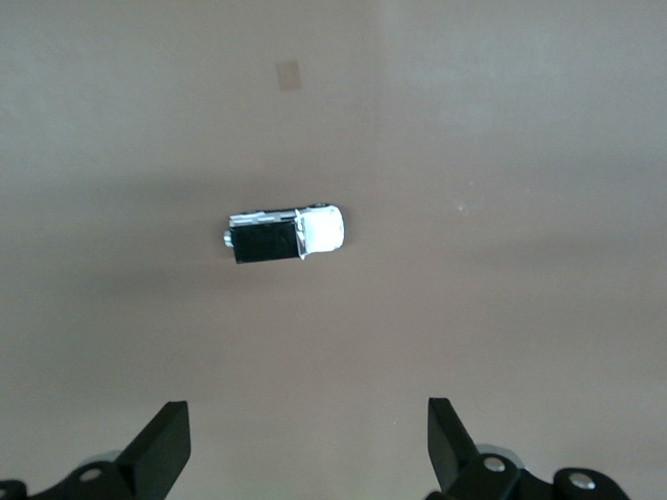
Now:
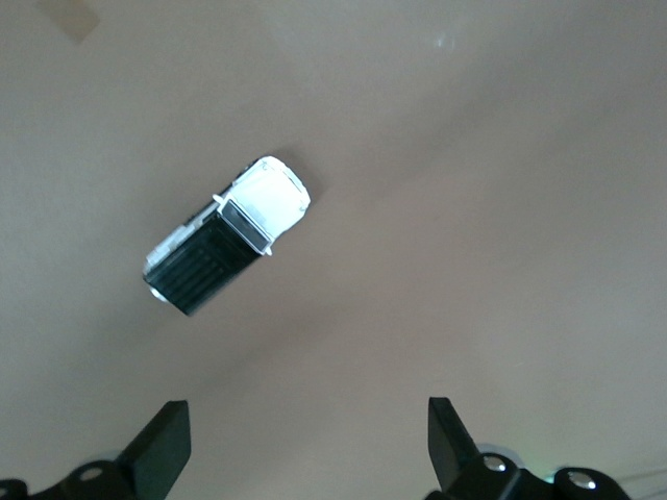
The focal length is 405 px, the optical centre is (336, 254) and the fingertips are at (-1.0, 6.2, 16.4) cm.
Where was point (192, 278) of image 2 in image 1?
[254, 244]
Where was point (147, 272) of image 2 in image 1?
[232, 226]
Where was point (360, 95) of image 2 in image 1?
[404, 207]
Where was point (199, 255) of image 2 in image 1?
[267, 235]
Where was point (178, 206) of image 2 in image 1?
[267, 200]
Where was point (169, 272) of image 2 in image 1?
[244, 233]
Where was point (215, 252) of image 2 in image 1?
[277, 239]
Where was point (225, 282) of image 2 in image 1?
[270, 258]
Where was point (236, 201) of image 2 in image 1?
[305, 220]
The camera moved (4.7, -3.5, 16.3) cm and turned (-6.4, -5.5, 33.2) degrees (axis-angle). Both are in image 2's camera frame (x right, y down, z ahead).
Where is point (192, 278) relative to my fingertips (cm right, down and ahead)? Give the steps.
Same point in image 1: (254, 244)
Lens distortion: small
With the camera's turn undone = (254, 244) rotated by (6.4, 5.5, -33.2) degrees = (287, 237)
Shift in x = 287 - 192 = 95 px
Pixels from centre = 287 - 336 = -49 px
Depth = (focal length * move right - pixels from centre * move ahead) / shift = (405 * 4.7 - (-49) * 16.3) / 95 = (1903.5 - (-798.7)) / 95 = 2702.2 / 95 = 28.4 cm
Right of the camera = (x - centre x) * depth / focal length = (192 - 336) * 28.4 / 405 = -10.1 cm
Down from the camera = (y - centre y) * depth / focal length = (278 - 254) * 28.4 / 405 = 1.7 cm
Offset = (right, down, depth) - fingertips = (-10.1, 1.7, 28.4) - (-1.0, 6.2, 16.4) = (-9.1, -4.5, 12.0) cm
Would closing now pinch that exact spot? no
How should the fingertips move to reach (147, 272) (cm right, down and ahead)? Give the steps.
Same point in image 1: (232, 226)
Lens distortion: small
With the camera's turn undone = (232, 226) rotated by (6.4, 5.5, -33.2) degrees = (259, 234)
Shift in x = 259 - 147 = 112 px
Pixels from centre = 259 - 336 = -77 px
Depth = (focal length * move right - pixels from centre * move ahead) / shift = (405 * 4.7 - (-77) * 16.3) / 112 = (1903.5 - (-1255.1)) / 112 = 3158.6 / 112 = 28.2 cm
Right of the camera = (x - centre x) * depth / focal length = (147 - 336) * 28.2 / 405 = -13.2 cm
Down from the camera = (y - centre y) * depth / focal length = (272 - 254) * 28.2 / 405 = 1.3 cm
Offset = (right, down, depth) - fingertips = (-13.2, 1.3, 28.2) - (-1.0, 6.2, 16.4) = (-12.2, -4.9, 11.8) cm
Would closing now pinch that exact spot? no
